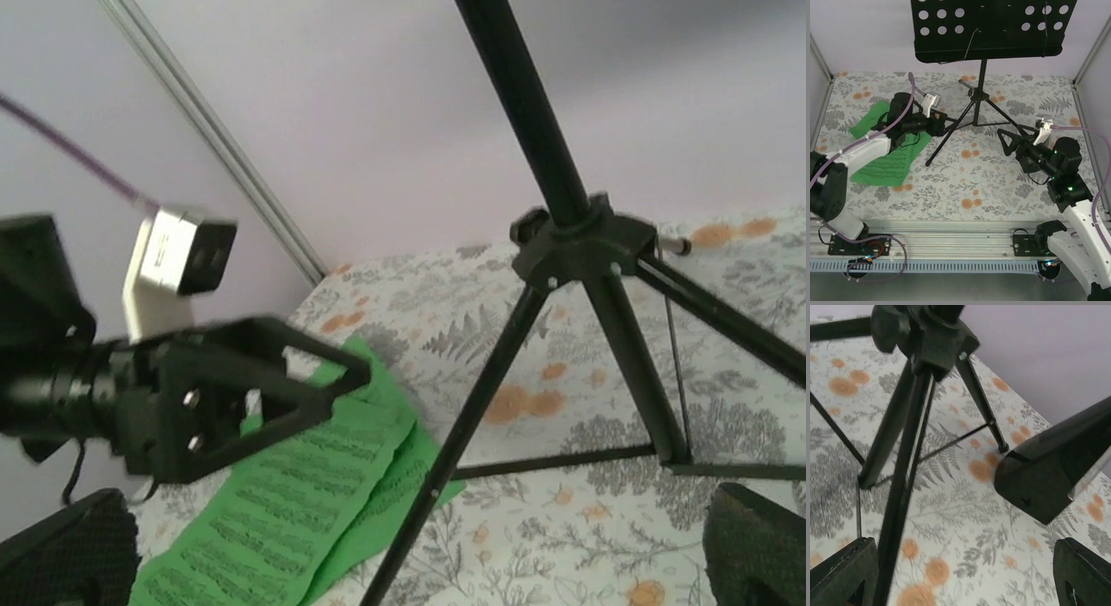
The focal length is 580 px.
Euclidean distance, fingertips → the tripod located at x=586, y=246? A rough figure will do. Spell it out. -> twenty centimetres
